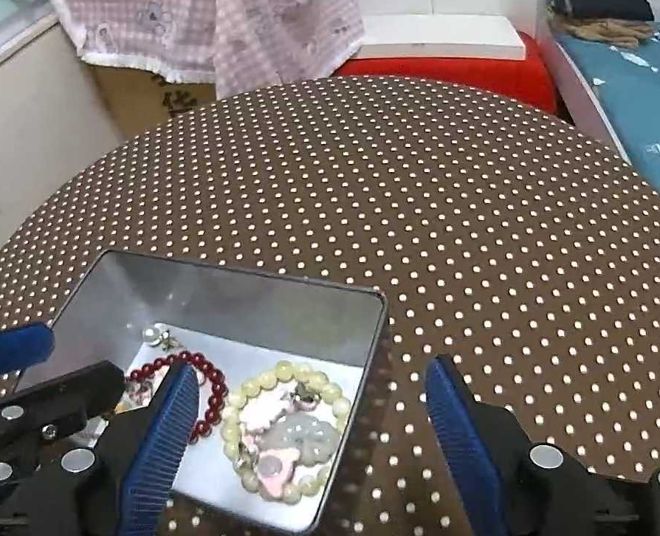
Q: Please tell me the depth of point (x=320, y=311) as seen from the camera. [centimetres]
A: Close to 19.2 centimetres.
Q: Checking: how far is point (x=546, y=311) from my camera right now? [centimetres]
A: Somewhere near 23.2 centimetres.
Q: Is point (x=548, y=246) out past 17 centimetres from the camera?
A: yes
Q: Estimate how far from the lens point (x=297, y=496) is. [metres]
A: About 0.180 metres from the camera.
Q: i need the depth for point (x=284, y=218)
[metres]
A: 0.310 metres or so.
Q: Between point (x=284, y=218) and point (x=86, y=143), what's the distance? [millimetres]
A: That's roughly 963 millimetres.
